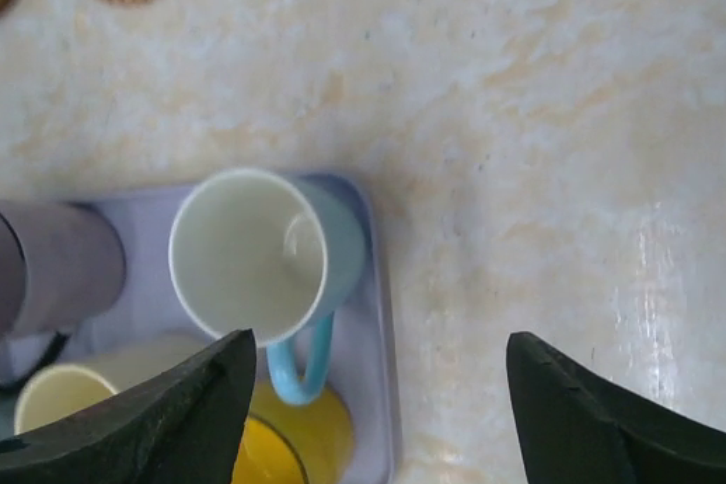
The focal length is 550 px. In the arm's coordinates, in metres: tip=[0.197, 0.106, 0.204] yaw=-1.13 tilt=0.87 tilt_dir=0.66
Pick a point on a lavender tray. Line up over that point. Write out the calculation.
Lavender tray: at (379, 390)
Where the gripper would land: (462, 292)
Offset right in the image ≈ -0.052 m
Offset up in the image ≈ -0.064 m
Image right, in the arm's axes = (cos(yaw), sin(yaw)) = (cos(-1.13), sin(-1.13)) = (0.427, -0.904)
Image up, in the arm's axes = (-sin(yaw), cos(yaw)) = (0.904, 0.427)
Move = offset right * image right + offset up * image up = -0.052 * (0.427, -0.904) + (-0.064) * (0.904, 0.427) = (-0.080, 0.020) m
Target = tip + move = (0.197, 0.106) + (-0.080, 0.020) = (0.117, 0.126) m
Length of the move = sqrt((-0.080)^2 + 0.020^2) = 0.082 m
Lined up to begin with (within 0.02 m)? 0.082 >= 0.02, so no
